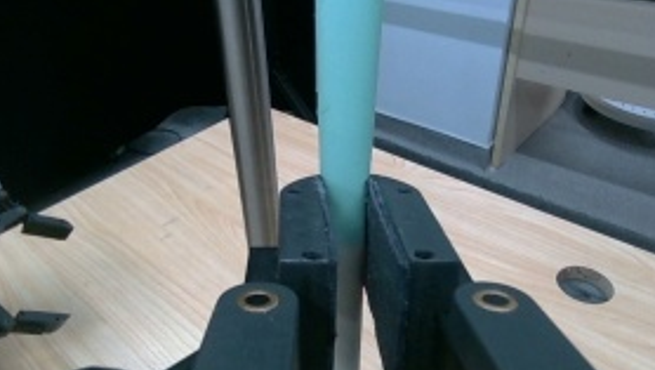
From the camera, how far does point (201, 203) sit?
62.7cm

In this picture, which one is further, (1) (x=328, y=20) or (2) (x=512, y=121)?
(2) (x=512, y=121)

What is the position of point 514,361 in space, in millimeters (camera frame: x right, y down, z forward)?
(21, 20, 59)

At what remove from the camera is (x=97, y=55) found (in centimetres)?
145.7

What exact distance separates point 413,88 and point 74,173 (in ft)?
3.699

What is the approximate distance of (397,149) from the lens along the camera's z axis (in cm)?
181.9

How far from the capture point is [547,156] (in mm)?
1775

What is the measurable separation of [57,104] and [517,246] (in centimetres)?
133.4

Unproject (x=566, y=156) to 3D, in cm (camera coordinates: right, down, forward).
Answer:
(80.7, -9.5, 177.1)

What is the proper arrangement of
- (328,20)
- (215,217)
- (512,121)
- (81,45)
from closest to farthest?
1. (328,20)
2. (215,217)
3. (81,45)
4. (512,121)

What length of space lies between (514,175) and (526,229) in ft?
3.885

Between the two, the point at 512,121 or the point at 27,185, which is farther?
the point at 512,121

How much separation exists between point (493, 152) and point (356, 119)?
1683 millimetres

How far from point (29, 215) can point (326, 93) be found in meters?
0.442

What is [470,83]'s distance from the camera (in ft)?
5.282

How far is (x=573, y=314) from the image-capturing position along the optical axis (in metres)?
0.473

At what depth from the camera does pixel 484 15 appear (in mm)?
1480

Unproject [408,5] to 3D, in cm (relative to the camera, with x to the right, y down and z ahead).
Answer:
(25.1, -55.7, 160.6)

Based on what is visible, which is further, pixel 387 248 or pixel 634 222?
pixel 634 222

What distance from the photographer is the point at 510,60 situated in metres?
1.505

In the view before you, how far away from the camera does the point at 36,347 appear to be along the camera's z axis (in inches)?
17.93

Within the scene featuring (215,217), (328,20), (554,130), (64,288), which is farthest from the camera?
(554,130)

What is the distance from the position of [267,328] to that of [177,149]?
27.99 inches
